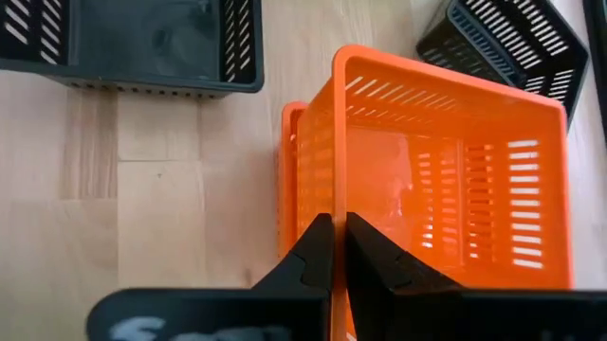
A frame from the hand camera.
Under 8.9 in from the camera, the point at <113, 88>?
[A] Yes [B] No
[A] Yes
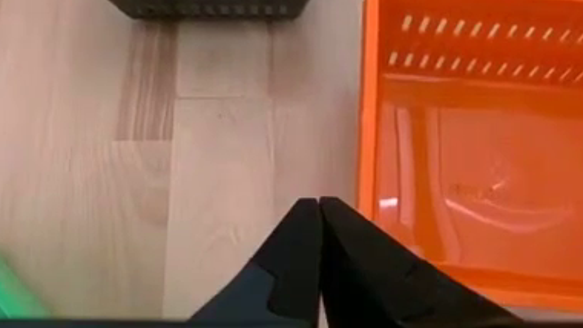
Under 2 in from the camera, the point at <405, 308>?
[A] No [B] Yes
[A] No
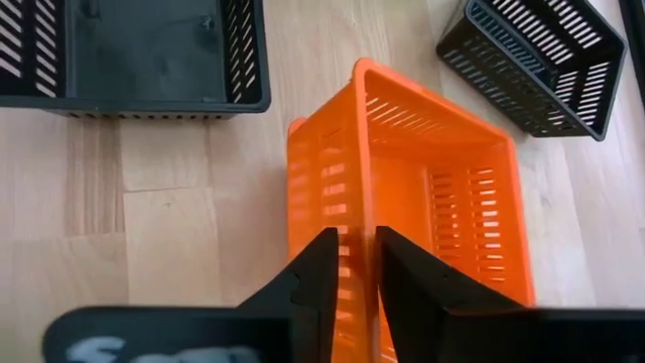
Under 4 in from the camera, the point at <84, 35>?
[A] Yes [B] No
[B] No
